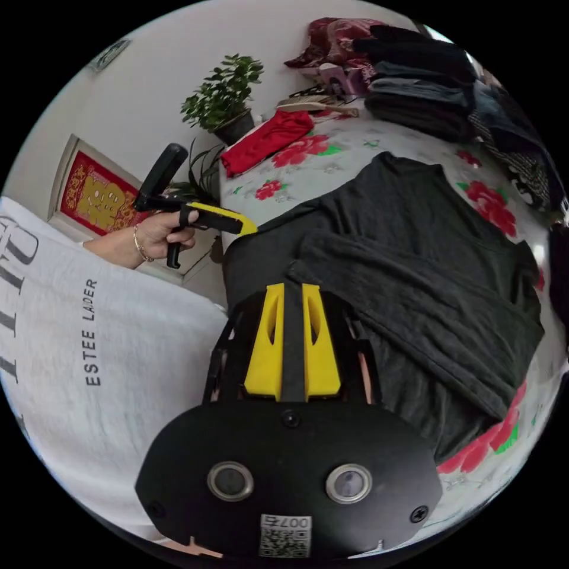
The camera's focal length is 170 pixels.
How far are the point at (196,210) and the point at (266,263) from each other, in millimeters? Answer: 143 mm
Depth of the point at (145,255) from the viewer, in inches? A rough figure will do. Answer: 9 in
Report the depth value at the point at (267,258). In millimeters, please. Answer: 292 mm
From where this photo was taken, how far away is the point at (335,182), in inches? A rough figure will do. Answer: 12 in
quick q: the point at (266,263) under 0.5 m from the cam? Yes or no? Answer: yes
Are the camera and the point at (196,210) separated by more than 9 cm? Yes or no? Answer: yes
